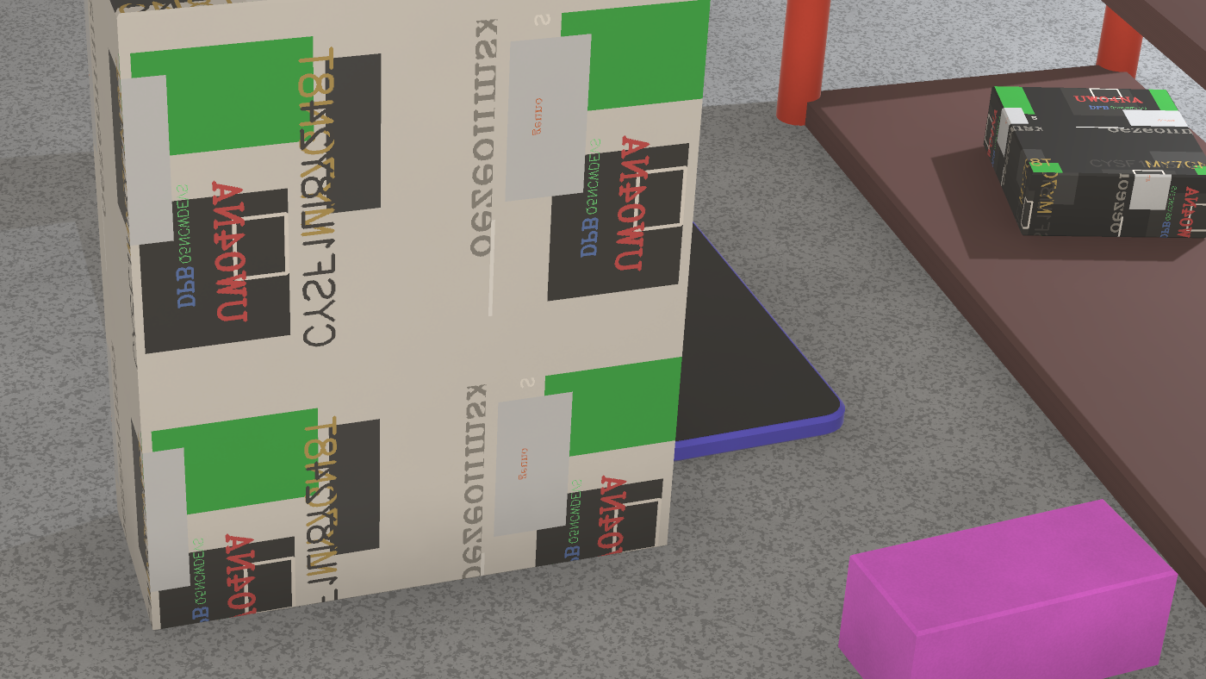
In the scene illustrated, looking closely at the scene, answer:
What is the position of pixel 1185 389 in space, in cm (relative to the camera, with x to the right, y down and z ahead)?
(20.9, 1.8, 87.0)

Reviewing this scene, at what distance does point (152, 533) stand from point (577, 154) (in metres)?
0.170

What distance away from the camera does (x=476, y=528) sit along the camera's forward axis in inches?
30.01

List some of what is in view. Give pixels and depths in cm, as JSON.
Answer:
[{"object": "block", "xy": [1010, 601], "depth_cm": 71.5}]

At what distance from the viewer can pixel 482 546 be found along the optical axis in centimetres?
76.7

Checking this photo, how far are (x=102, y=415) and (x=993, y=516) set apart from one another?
1.009 ft

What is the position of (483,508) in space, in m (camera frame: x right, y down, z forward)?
(-0.037, 0.053, 0.759)

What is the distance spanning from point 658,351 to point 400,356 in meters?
0.083

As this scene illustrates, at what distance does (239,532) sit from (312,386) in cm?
5.4

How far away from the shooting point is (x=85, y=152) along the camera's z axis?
1.006 meters

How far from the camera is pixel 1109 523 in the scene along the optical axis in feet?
2.467

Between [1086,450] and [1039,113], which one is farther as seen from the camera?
[1039,113]

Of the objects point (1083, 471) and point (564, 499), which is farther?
point (1083, 471)

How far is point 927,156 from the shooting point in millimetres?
1017

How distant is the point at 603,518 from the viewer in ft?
2.550

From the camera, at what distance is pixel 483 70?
0.679m

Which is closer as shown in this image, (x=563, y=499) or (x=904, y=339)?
(x=563, y=499)

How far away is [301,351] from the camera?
70.7 centimetres
